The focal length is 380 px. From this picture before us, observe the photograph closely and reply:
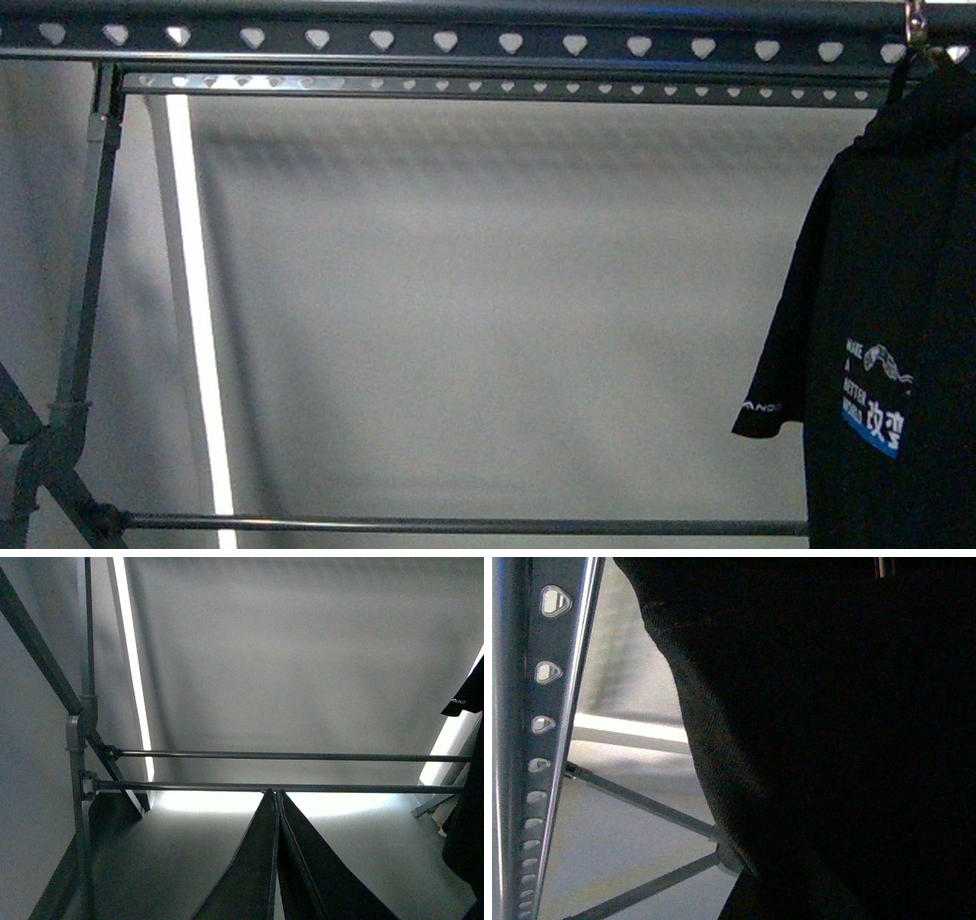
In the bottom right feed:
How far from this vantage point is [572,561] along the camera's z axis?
20.5 cm

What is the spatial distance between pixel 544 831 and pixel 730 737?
0.407 metres

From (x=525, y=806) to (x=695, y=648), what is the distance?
0.342m

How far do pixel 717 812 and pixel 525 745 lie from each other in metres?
0.267

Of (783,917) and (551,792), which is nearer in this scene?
(783,917)

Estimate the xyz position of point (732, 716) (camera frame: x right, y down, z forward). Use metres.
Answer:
(0.000, -0.004, 0.077)

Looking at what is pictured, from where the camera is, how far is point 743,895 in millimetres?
68

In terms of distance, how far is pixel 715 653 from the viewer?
0.084 meters

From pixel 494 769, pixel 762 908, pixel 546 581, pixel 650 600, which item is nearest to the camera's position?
pixel 762 908

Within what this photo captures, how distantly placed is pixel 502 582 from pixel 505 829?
0.831 feet

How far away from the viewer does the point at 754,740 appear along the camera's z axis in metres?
0.077

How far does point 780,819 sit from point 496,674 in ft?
0.739

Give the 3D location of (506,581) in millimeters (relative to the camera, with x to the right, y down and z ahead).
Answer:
(-116, -81, 194)

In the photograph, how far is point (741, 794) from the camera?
0.246 feet

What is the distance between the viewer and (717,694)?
78mm

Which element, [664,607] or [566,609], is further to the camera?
[566,609]

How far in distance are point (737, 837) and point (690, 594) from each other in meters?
0.061

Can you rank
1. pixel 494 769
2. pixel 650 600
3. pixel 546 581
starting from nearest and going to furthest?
pixel 650 600 → pixel 546 581 → pixel 494 769

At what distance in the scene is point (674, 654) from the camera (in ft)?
0.270

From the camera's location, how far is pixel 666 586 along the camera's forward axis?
9.4 centimetres

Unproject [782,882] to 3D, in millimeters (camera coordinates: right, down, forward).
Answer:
(9, 28, 72)

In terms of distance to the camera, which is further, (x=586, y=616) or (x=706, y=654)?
(x=586, y=616)

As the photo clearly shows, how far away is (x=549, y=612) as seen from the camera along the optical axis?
228 mm
